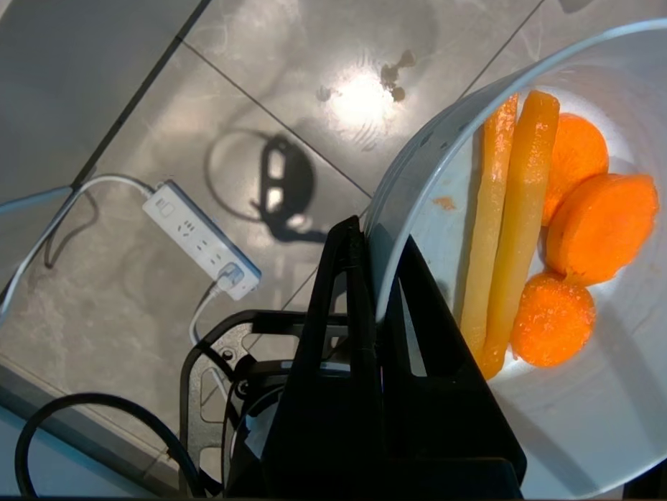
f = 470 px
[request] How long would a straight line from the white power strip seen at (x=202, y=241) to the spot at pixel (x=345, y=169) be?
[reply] Around 0.250 m
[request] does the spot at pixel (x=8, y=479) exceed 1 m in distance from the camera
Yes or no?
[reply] No
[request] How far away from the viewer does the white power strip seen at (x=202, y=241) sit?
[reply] Around 0.719 m
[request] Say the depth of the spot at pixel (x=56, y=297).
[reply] Around 0.760 m
